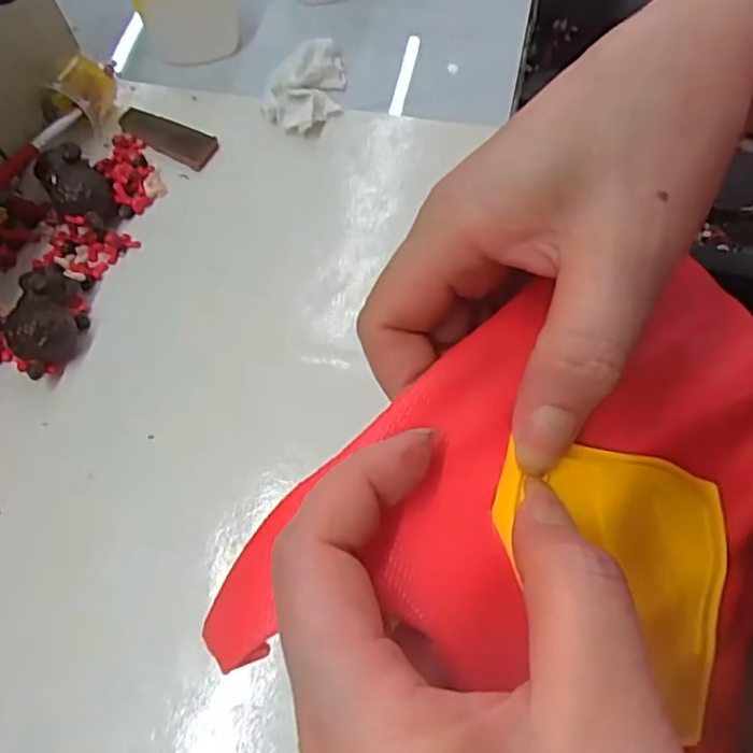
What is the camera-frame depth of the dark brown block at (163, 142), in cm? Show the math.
Edge pixels: (124, 112), (212, 157)
True size across the view ≈ 4.7 cm
Size in pixels = √((212 − 124)² + (157 − 112)²) = 99 px
Focal length ≈ 650 px
Distance = focal length × true size ÷ size in pixels = 650 × 4.7 ÷ 99 = 30.9 cm
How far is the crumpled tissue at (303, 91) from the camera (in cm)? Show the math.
Edge pixels: (304, 41), (303, 134)
True size across the view ≈ 4.5 cm
Size in pixels = √((304 − 303)² + (134 − 41)²) = 93 px
Distance = focal length × true size ÷ size in pixels = 650 × 4.5 ÷ 93 = 31.5 cm
